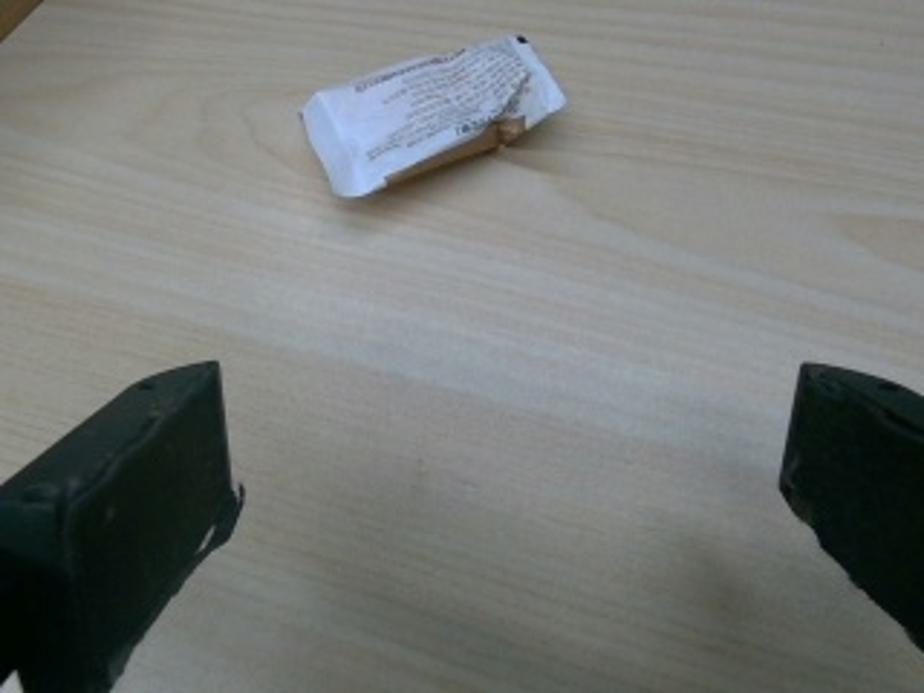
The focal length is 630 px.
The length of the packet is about 0.06 m.
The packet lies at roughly 0.16 m from the camera.
